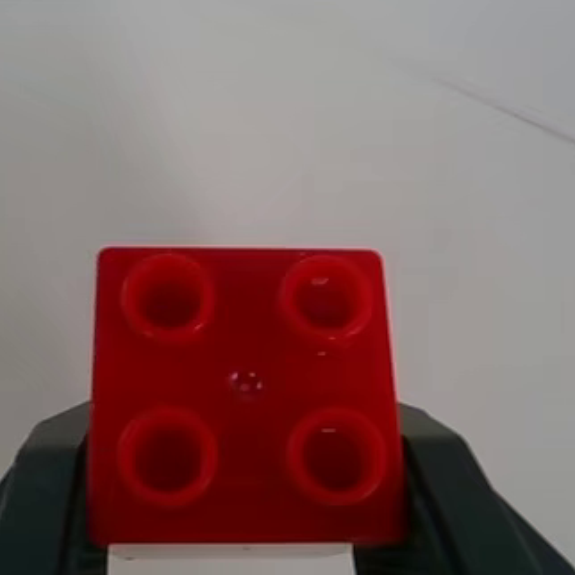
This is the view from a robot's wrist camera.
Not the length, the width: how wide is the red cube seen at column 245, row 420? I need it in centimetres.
3.1
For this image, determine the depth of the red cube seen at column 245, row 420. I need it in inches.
2.8
